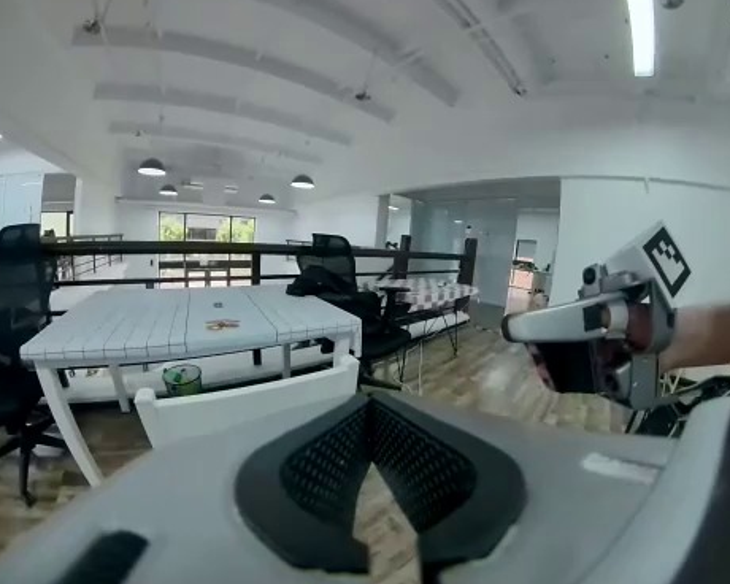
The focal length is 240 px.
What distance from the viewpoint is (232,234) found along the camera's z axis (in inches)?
217.11

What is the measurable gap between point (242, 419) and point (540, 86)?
423.9 cm

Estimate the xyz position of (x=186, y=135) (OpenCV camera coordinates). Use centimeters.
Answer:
(-379.1, -328.7, 378.0)

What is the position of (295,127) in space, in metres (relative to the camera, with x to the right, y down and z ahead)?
(-1.430, -3.405, 4.246)

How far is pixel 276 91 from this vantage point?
10.675 ft

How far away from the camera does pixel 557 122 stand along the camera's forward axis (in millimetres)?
2171

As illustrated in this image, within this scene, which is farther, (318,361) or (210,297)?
(318,361)

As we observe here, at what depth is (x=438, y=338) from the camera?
9.472 feet

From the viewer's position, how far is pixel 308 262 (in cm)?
166.2

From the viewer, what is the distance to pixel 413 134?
3972 millimetres

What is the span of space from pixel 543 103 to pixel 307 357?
4226 millimetres

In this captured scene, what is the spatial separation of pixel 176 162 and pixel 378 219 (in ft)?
16.965

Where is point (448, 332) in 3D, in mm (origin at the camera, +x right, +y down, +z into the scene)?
(1108, 545, 3093)

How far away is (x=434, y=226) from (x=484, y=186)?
72.54 inches

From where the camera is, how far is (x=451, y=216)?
4962 mm

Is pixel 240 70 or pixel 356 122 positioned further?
pixel 356 122

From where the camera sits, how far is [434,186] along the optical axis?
3817mm

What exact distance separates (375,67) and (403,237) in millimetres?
2837

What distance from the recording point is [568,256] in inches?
93.53

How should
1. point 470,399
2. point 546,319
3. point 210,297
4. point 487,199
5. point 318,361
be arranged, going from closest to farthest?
point 546,319
point 210,297
point 470,399
point 318,361
point 487,199

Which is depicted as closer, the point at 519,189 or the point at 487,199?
the point at 519,189

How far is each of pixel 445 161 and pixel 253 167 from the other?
493.3cm

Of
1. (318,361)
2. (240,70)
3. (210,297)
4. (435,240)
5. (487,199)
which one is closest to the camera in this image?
(210,297)
